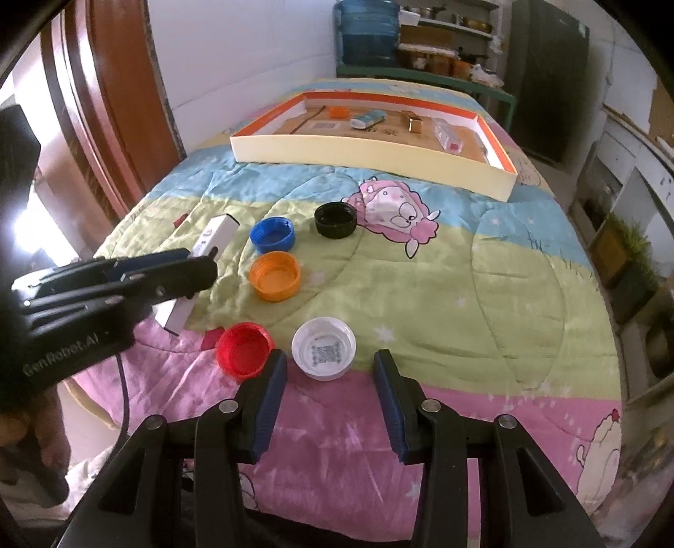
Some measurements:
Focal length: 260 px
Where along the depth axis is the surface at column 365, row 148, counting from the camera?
Roughly 21.2 centimetres from the viewpoint.
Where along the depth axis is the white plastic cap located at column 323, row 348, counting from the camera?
Roughly 13.1 centimetres from the viewpoint.
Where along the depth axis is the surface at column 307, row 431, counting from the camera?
Roughly 10.7 centimetres from the viewpoint.
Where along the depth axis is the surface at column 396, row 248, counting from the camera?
Roughly 17.0 centimetres from the viewpoint.
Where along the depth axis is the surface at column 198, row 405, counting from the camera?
Roughly 11.4 centimetres from the viewpoint.
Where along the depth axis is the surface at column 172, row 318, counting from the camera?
Roughly 12.5 centimetres from the viewpoint.
